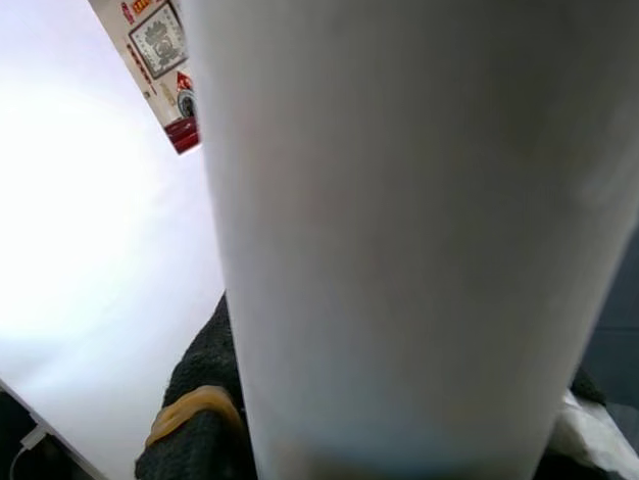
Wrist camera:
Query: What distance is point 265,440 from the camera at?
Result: It's 6.0 centimetres away.
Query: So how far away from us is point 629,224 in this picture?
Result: I'd estimate 5.0 centimetres.
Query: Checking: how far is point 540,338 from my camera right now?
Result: I'd estimate 5.2 centimetres.
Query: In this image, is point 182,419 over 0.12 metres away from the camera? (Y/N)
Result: N
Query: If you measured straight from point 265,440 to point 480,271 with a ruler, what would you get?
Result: My estimate is 3.9 centimetres.
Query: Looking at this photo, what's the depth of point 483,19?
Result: Estimated at 3.7 centimetres.
